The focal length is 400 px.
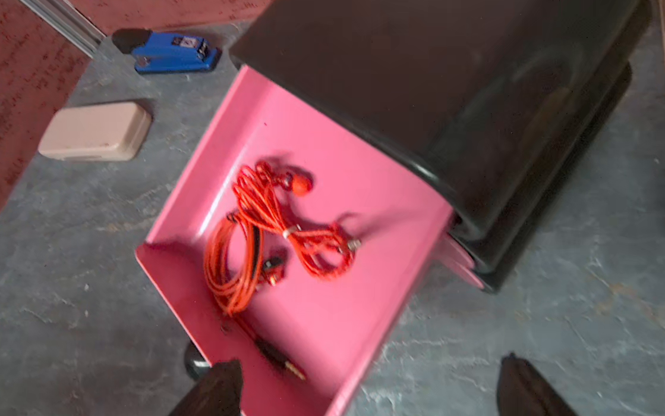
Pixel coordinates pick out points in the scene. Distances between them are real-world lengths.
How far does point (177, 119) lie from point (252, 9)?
0.629ft

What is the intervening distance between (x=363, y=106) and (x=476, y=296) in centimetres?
19.3

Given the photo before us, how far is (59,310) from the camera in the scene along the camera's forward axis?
487mm

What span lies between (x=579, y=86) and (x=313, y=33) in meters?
0.143

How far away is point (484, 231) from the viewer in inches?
7.16

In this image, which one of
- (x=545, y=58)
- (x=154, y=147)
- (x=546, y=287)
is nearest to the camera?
(x=545, y=58)

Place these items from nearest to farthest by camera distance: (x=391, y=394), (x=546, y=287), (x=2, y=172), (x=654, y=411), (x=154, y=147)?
(x=654, y=411) → (x=546, y=287) → (x=391, y=394) → (x=154, y=147) → (x=2, y=172)

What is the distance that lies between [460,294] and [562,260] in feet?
0.263

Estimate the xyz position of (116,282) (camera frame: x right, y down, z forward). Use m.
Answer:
(-0.233, 0.071, 0.470)

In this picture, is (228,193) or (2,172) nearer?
(228,193)

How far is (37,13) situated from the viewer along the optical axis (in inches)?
26.48

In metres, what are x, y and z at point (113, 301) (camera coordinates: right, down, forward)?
(-0.231, 0.088, 0.460)

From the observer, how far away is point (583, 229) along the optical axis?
297 millimetres

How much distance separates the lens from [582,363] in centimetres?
27.1

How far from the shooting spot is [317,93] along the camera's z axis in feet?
0.662

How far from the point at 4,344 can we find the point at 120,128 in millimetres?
257

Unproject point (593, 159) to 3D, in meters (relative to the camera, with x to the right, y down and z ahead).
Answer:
(0.214, -0.038, 0.310)

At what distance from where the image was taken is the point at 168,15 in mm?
647

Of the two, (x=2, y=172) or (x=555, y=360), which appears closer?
(x=555, y=360)

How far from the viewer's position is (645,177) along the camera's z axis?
0.952 feet

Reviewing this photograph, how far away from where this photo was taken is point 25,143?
688mm

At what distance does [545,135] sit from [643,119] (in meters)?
0.200
